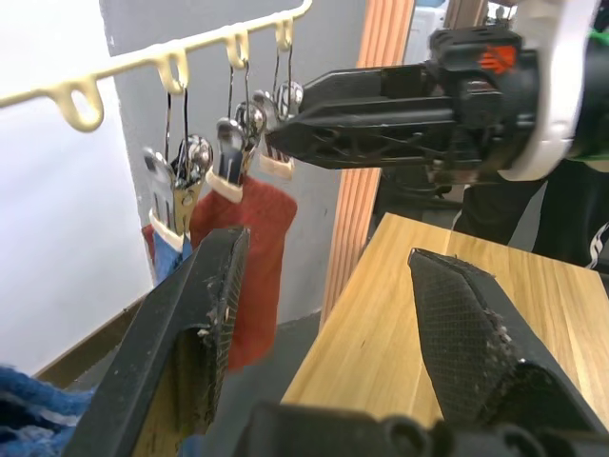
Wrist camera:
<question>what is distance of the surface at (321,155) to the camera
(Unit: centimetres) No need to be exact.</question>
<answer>approximately 14 centimetres</answer>
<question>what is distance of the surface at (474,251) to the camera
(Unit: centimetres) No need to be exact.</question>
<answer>approximately 52 centimetres</answer>
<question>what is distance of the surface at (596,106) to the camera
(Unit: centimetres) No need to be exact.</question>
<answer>approximately 12 centimetres</answer>
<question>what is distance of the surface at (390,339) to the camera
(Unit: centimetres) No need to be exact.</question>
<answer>approximately 38 centimetres</answer>
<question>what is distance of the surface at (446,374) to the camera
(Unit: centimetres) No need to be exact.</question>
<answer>approximately 8 centimetres</answer>
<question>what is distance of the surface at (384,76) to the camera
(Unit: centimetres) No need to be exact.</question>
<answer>approximately 16 centimetres</answer>
